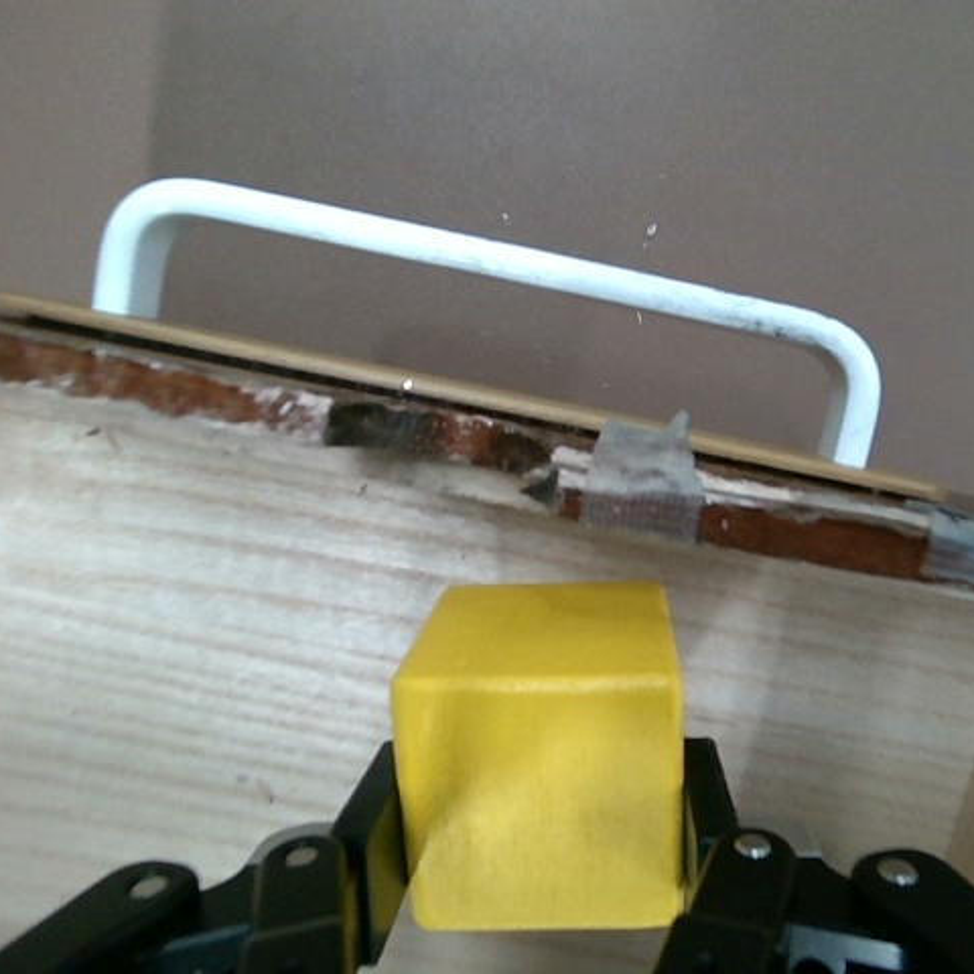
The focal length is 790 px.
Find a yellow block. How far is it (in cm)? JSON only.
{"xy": [538, 699], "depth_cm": 13.4}
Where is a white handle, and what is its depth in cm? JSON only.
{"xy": [145, 222], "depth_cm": 15.7}
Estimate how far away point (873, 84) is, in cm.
28.8
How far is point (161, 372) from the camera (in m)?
0.124
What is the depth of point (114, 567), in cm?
20.2
